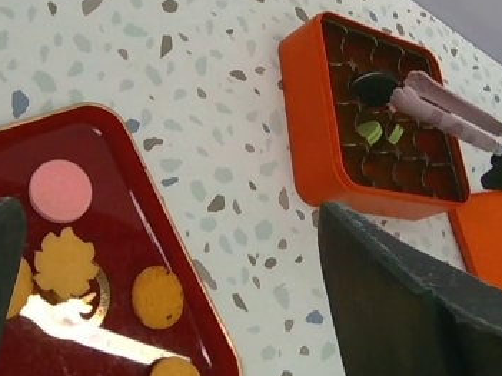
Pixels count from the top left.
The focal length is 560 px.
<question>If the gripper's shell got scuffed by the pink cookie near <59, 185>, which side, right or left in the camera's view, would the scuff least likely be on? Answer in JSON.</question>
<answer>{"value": "right"}</answer>
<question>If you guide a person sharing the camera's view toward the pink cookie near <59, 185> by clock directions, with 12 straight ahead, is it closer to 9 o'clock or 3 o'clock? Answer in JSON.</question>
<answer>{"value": "9 o'clock"}</answer>
